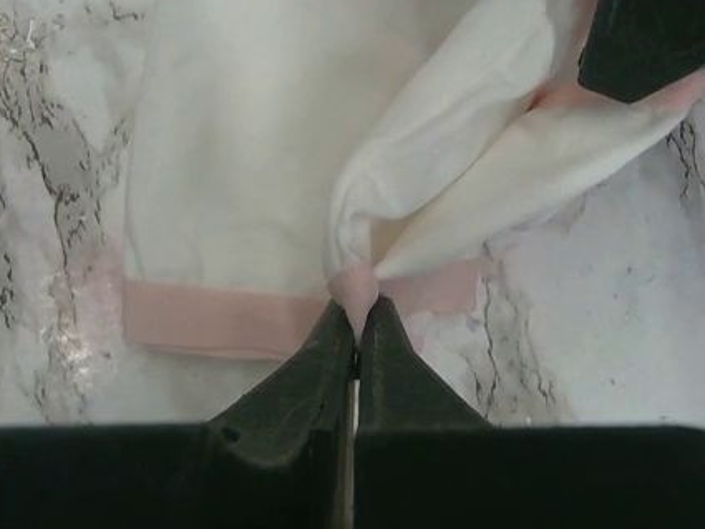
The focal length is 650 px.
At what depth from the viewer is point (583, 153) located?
133mm

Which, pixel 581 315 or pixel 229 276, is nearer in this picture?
pixel 229 276

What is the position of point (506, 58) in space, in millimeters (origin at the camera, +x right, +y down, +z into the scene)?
(32, -42, 130)

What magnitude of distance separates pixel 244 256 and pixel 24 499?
148 millimetres

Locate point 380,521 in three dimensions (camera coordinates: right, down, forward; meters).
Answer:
(0.001, 0.013, 0.033)

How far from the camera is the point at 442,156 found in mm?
133

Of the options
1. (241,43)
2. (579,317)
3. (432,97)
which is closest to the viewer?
(432,97)

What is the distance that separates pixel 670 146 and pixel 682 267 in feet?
0.133

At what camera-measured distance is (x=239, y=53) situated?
0.173 meters

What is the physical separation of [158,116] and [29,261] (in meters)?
0.050

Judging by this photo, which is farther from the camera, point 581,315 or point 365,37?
point 581,315

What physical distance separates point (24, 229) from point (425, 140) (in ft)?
0.360

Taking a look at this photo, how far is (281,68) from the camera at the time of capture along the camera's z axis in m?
0.174

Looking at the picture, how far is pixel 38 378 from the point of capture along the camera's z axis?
179 mm

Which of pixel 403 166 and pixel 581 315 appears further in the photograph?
pixel 581 315

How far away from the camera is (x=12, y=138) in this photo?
0.170m

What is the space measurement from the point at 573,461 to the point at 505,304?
0.171 metres

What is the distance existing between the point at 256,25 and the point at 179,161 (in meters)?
0.042

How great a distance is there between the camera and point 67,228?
6.88 inches

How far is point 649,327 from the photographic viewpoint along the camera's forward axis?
21.1cm

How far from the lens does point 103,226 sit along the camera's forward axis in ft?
0.579

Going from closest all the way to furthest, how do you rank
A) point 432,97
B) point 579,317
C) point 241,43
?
point 432,97, point 241,43, point 579,317

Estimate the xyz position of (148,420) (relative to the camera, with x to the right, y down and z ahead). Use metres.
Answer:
(-0.056, 0.043, 0.186)
